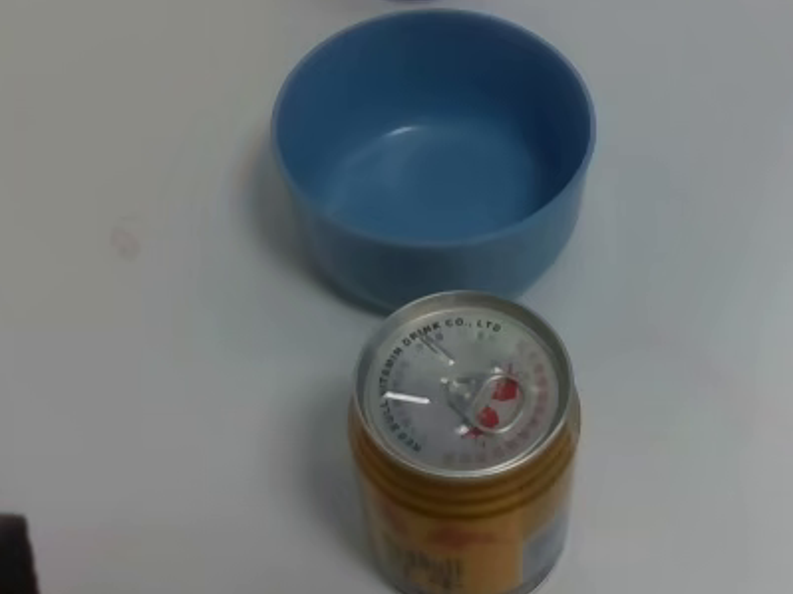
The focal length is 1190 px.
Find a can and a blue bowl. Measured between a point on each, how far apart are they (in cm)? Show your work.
Can: at (464, 430), depth ≈ 31.6 cm
Blue bowl: at (432, 132), depth ≈ 49.1 cm
Gap in the image plane ≈ 10.6 cm
Depth gap = 49.1 - 31.6 = 17.5 cm
Distance = √(gap in the image plane² + depth gap²) = √(10.6² + 17.5²) = 20.5 cm
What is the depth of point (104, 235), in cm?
46.4
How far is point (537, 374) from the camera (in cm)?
32.6
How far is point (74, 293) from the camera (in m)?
0.448
